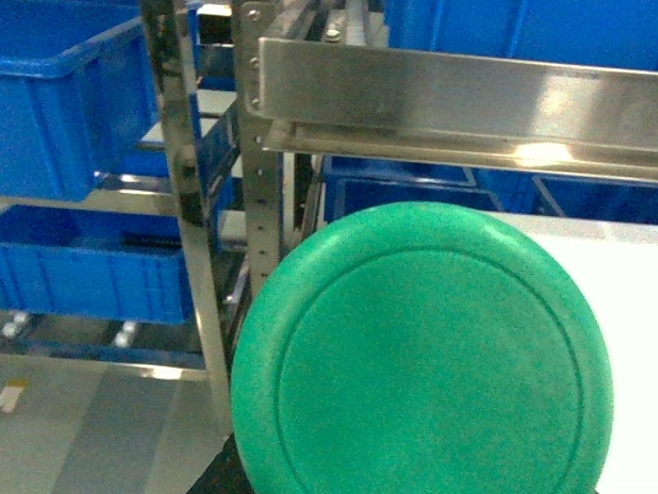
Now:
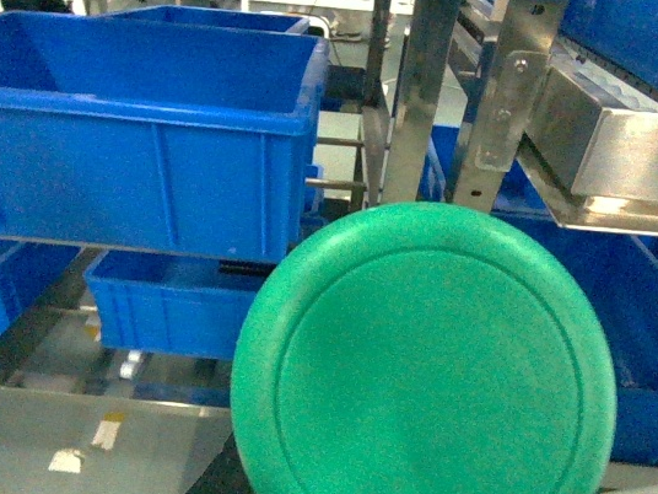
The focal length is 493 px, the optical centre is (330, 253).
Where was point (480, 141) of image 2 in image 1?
[248, 87]
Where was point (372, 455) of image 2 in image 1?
moved
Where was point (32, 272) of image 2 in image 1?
out of view
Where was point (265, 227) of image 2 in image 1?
[52, 168]
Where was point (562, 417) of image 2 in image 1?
on the gripper
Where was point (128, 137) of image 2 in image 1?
out of view
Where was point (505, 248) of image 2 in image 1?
on the gripper
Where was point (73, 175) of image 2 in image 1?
out of view
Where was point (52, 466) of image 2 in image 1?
out of view
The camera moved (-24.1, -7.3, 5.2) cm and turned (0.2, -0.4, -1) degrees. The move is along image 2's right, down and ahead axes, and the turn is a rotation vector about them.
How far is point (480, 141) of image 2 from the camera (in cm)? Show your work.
In image 1: (248, 87)
Lens distortion: small
With the camera's turn undone = (248, 87) rotated by (-0.2, 0.4, 1) degrees = (255, 88)
Disparity in x = 255 - 480 = -225 px
Pixels from centre = 255 - 330 = -75 px
Depth = (focal length * move right - pixels from centre * move ahead) / disparity = (493 * (-24.1) - (-75) * 5.2) / (-225) = (-11881.3 - (-390)) / (-225) = -11491.3 / (-225) = 51.1 cm
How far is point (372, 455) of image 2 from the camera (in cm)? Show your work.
In image 1: it moved, so can't triangulate
Estimated depth: about 6.8 cm
